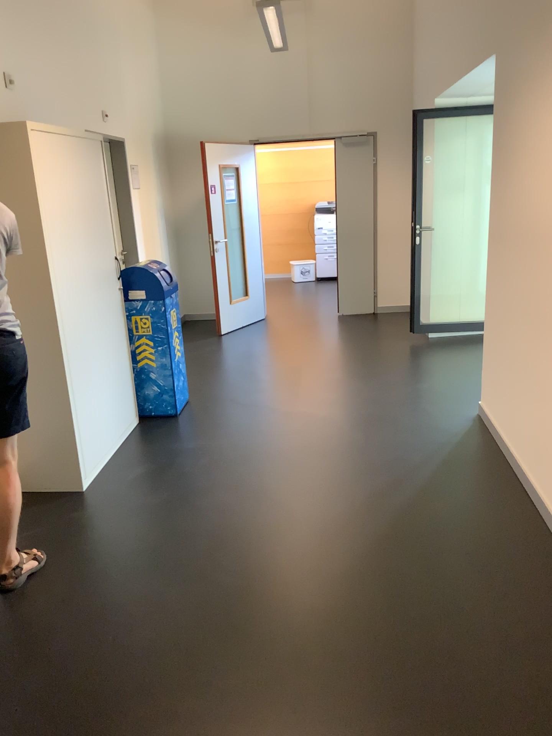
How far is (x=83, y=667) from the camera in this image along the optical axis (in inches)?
82.4

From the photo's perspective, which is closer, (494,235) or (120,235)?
(494,235)

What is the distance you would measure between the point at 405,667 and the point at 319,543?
77 centimetres

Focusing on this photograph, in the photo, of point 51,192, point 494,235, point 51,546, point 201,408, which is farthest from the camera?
point 201,408

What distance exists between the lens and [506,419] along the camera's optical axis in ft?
11.3

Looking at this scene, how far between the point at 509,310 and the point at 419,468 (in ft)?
3.28

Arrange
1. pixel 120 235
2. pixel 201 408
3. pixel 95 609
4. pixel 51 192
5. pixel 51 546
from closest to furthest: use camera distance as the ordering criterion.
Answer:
pixel 95 609 → pixel 51 546 → pixel 51 192 → pixel 120 235 → pixel 201 408

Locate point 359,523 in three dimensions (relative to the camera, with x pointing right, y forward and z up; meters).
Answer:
(0.38, 2.86, -0.74)

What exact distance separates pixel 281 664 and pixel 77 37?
15.0 ft

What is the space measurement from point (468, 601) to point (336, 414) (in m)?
2.00

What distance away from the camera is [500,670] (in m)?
1.98

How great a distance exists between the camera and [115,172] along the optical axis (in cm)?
388

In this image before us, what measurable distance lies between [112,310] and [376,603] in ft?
8.22

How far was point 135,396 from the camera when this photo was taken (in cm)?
427

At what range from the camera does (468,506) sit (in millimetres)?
2932

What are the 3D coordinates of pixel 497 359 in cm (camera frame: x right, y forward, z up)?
(127, 352, 4)

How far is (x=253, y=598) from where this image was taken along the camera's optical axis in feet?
7.84

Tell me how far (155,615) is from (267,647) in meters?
0.47

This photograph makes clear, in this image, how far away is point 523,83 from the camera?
2.93m

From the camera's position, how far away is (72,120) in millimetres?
4434

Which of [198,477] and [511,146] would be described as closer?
[511,146]

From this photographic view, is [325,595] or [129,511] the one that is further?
[129,511]

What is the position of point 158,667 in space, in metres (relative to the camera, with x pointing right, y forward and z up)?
(-0.40, 2.07, -1.02)
